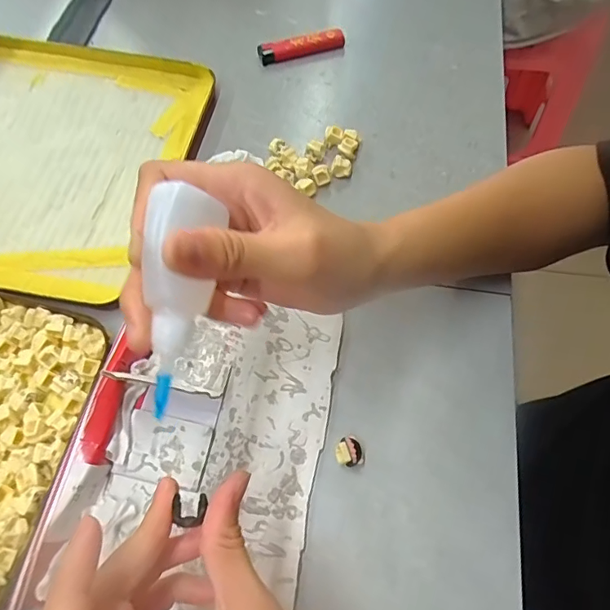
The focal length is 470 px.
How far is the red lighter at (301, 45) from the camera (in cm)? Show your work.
Endpoints: (258, 56), (344, 36)
Actual size: about 8.1 cm
Size in the image = sqrt((344 - 258)^2 + (56 - 36)^2) = 88 px
Depth = focal length * actual size / size in the image = 470 * 8.1 / 88 = 43.3 cm
